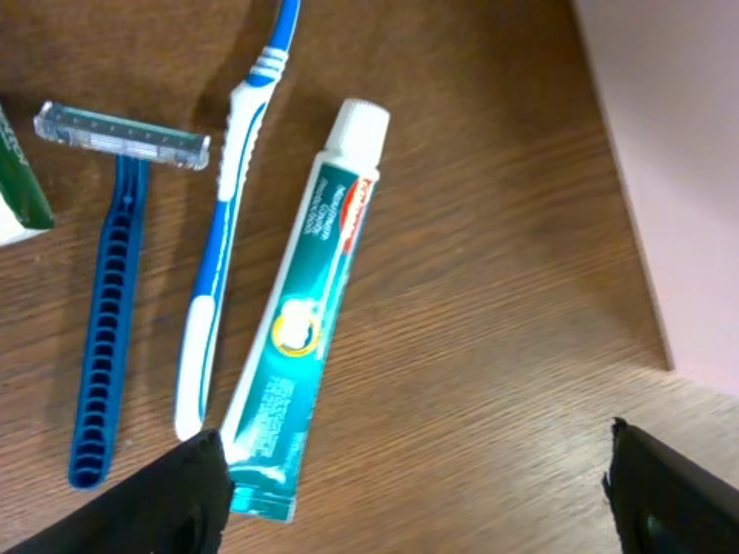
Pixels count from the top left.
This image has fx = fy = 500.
Looking at the fingertips, which is closer: the toothbrush @ 253,93 or the toothpaste tube @ 270,413? Format: JSON Answer: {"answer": "toothpaste tube"}
how much to move the arm left or right and up or down so it lines up with the razor @ 142,143
Measure in cm. Round it. Format: JSON Use signs: + is right and down. Answer: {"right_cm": -8, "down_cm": -4}
Moving forward 10 cm along where it's aimed, does the hand stay short of the razor @ 142,143? Format: JSON Answer: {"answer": false}
